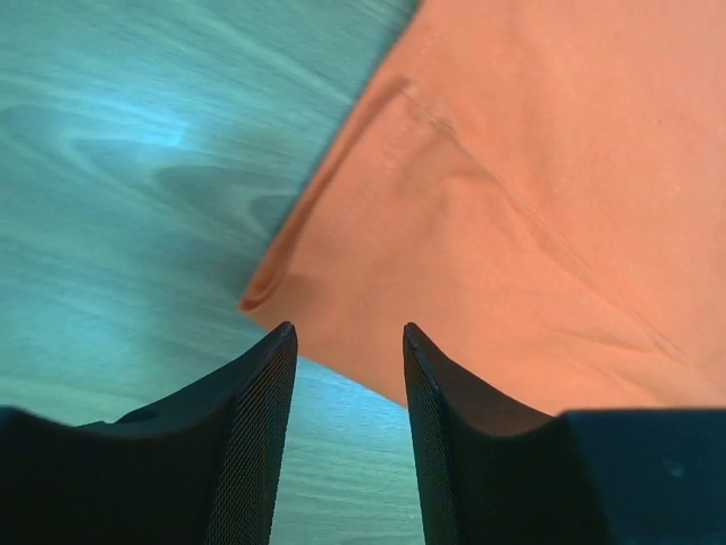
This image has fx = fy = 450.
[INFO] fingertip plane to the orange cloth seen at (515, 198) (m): 0.084
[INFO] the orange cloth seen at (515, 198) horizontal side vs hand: right
